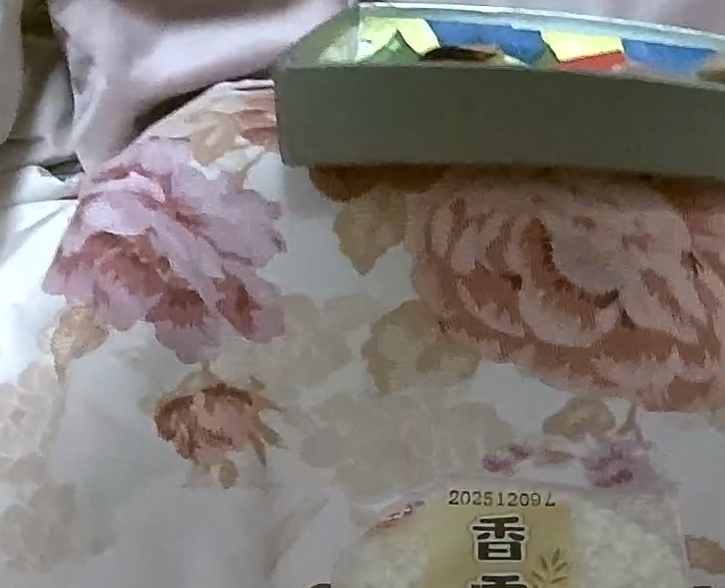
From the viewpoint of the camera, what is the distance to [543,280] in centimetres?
26.9

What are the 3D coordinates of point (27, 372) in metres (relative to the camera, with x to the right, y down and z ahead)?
(-0.132, 0.025, 0.265)

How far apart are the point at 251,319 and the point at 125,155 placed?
3.81 inches

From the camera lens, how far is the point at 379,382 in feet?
0.816

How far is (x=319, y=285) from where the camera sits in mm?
277

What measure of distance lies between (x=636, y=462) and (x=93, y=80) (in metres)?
0.317

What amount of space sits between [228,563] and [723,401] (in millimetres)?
172

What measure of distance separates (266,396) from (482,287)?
0.292 feet

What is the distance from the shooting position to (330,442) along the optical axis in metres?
0.228

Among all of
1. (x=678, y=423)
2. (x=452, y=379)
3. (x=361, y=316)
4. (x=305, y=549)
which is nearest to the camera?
(x=305, y=549)

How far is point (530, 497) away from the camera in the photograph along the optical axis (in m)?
0.141

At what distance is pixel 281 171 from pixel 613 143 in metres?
0.123

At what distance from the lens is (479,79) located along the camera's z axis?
0.230 metres

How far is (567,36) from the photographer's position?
450 millimetres

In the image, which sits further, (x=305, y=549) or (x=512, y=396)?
(x=512, y=396)

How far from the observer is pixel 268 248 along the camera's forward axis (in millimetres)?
280

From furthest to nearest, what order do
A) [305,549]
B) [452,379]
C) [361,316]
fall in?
1. [361,316]
2. [452,379]
3. [305,549]

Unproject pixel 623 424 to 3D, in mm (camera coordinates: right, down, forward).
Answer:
(85, 42, 226)

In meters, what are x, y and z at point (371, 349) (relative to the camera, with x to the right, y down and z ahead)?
(0.003, 0.020, 0.261)

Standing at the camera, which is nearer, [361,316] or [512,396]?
[512,396]

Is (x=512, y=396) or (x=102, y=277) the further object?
(x=102, y=277)

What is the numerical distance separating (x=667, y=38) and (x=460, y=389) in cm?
33.1

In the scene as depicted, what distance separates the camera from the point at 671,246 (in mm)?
262
